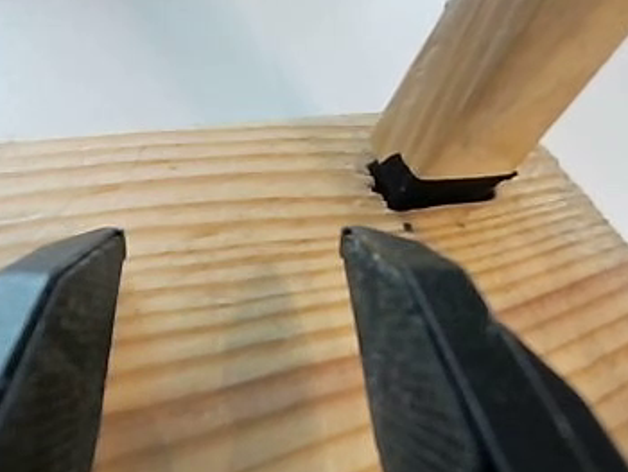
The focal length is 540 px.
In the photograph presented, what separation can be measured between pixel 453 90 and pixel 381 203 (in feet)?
0.105

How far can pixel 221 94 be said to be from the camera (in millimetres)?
165

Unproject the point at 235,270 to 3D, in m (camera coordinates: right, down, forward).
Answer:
(-0.017, 0.007, 0.116)

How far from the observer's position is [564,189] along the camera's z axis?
17.0cm

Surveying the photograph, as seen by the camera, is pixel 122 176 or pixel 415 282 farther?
pixel 122 176

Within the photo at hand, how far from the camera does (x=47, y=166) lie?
0.111m

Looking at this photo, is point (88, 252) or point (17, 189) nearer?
point (88, 252)

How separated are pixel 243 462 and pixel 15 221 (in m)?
0.063

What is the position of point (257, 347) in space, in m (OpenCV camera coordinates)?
(-0.011, 0.022, 0.109)

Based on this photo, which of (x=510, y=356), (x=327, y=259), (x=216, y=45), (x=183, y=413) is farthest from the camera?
(x=216, y=45)

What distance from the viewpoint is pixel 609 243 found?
0.164 m

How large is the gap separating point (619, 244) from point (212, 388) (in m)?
0.125

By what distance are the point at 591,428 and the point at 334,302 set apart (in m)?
0.062

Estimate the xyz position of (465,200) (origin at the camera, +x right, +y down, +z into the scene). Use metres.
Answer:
(0.040, -0.010, 0.150)

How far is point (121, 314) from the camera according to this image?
10.2cm

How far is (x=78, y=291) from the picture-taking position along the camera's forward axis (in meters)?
0.075

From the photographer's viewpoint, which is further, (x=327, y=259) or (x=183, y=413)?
(x=327, y=259)

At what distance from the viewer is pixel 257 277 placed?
11.7 centimetres

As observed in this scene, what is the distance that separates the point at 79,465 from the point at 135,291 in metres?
0.038

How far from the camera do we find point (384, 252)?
0.295 ft

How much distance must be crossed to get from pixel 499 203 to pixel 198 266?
0.088m

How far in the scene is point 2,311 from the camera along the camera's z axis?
0.211 ft

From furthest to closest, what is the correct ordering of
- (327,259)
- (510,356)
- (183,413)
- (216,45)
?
(216,45), (327,259), (183,413), (510,356)
